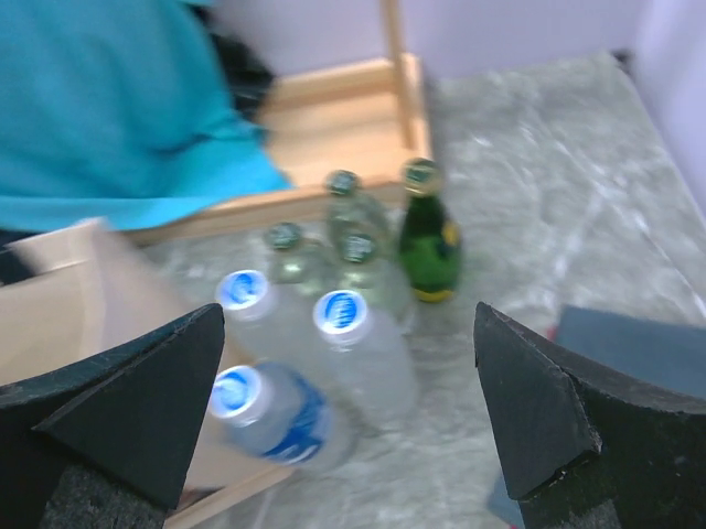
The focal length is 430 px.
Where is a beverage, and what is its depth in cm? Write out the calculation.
Pixel: (278, 418)
Opposite edges: (270, 459), (296, 372)
Apparent span = sqrt((296 - 270)^2 + (459 - 372)^2) = 91 px
Physical span: about 5.8 cm
Depth = focal length * physical span / apparent span = 430 * 5.8 / 91 = 27.4 cm
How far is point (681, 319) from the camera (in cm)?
42.3
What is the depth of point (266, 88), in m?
0.643
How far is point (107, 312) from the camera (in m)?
0.247
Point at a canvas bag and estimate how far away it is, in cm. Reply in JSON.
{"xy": [94, 297], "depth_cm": 24.3}
